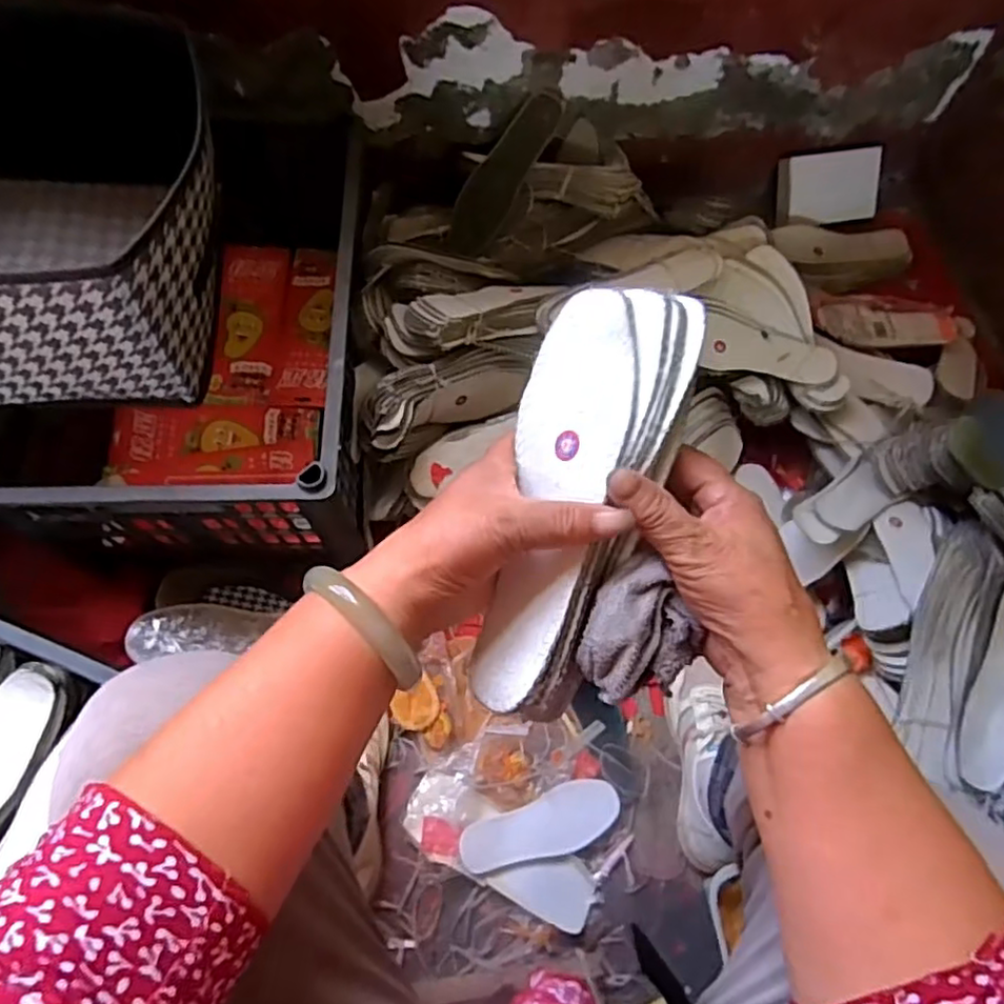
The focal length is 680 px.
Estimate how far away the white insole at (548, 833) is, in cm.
73.1
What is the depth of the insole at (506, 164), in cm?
88.7
